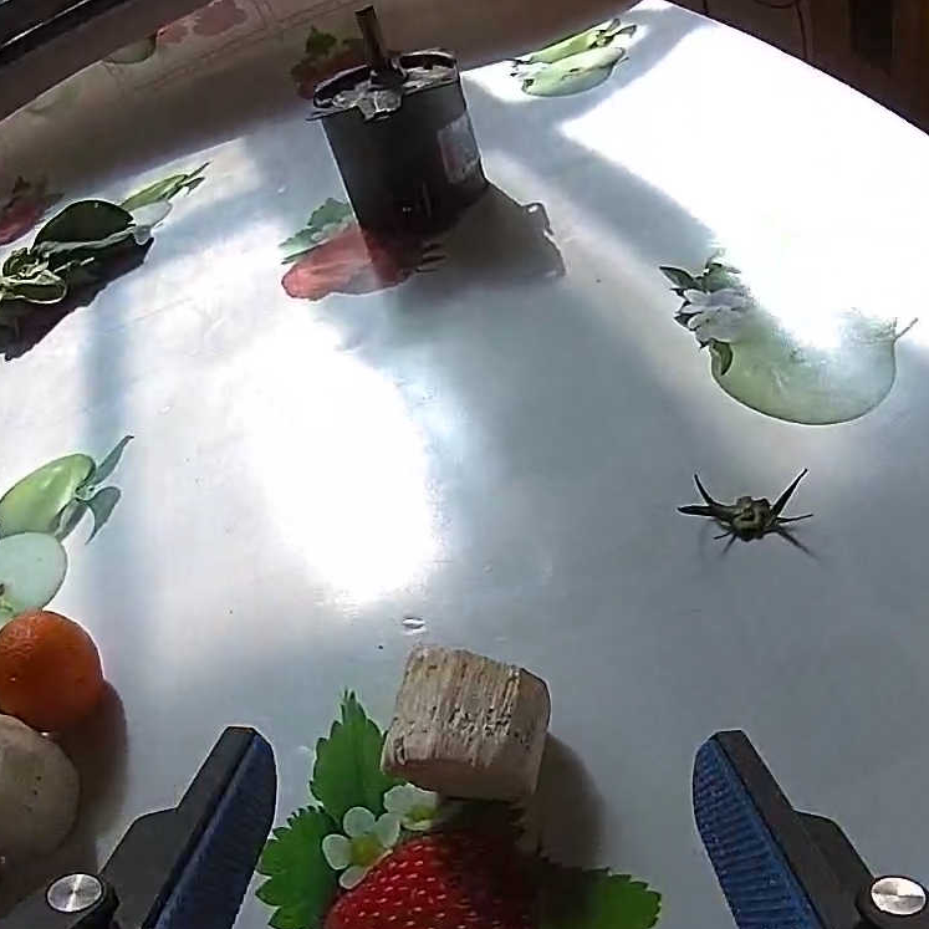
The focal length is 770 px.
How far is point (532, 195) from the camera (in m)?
0.284
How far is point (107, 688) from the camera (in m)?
0.184
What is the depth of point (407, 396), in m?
0.224
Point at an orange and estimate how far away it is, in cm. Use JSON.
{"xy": [46, 677], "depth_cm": 16.2}
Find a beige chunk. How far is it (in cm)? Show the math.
Location: (468, 726)
Opposite edges: (395, 707), (544, 746)
Size in the image = √((544 − 395)² + (746 − 707)²) = 154 px
Actual size ≈ 2.7 cm
Depth = focal length × actual size / size in the image = 770 × 2.7 / 154 = 13.5 cm
